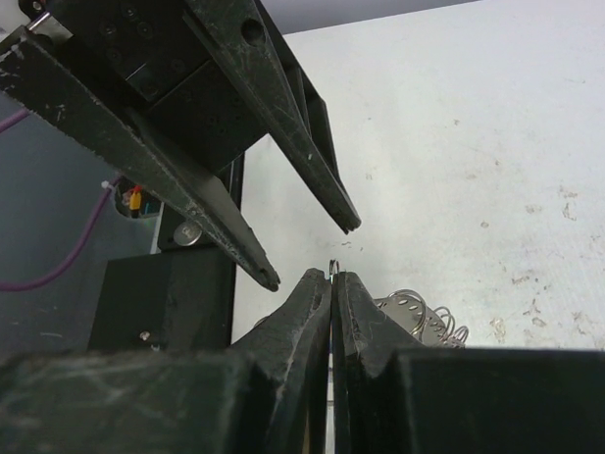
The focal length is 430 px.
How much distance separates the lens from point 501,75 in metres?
0.487

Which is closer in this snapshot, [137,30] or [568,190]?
[137,30]

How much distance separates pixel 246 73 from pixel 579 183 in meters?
0.370

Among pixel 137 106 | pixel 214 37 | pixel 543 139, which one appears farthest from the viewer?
pixel 543 139

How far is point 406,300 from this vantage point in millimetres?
361

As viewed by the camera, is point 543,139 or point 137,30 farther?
point 543,139

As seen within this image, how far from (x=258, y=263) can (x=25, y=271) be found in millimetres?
420

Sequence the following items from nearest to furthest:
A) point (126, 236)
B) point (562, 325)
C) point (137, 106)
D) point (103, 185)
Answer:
1. point (137, 106)
2. point (562, 325)
3. point (126, 236)
4. point (103, 185)

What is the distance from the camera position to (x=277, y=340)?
86mm

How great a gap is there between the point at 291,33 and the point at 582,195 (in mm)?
448

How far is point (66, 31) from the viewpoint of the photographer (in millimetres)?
154

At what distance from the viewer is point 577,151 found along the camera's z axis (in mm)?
407

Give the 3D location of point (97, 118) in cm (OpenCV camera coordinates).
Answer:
(-7.1, -3.8, 15.5)

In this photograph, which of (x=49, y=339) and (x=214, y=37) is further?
(x=49, y=339)

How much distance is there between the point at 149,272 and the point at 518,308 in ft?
1.131

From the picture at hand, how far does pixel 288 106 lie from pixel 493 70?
43.9cm

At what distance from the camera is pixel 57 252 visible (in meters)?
0.483

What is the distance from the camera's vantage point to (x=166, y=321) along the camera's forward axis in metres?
0.402

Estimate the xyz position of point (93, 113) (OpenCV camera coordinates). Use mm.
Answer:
(-72, -40, 154)

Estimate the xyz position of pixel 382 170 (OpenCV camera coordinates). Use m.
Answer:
(0.086, -0.060, 0.447)

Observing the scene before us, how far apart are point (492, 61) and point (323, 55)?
0.220 meters

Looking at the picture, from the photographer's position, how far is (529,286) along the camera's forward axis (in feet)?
1.130

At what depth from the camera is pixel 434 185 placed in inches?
16.57
